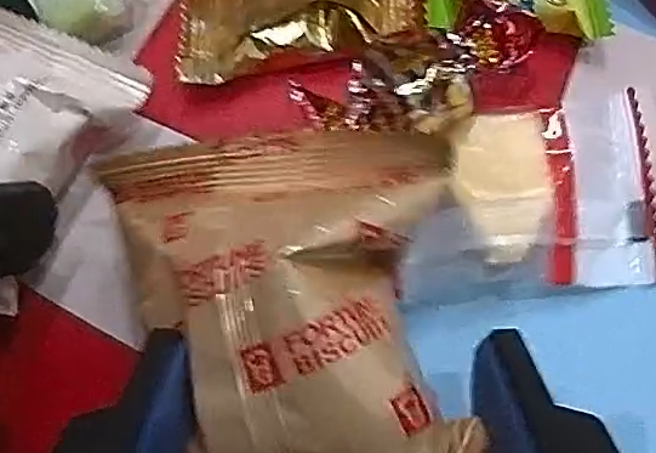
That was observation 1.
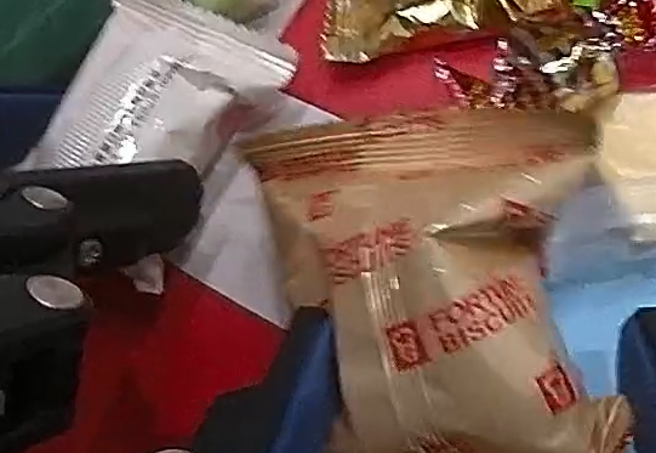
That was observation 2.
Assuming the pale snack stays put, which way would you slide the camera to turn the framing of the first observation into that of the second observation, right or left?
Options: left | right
left
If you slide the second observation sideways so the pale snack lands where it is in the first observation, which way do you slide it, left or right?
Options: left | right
left
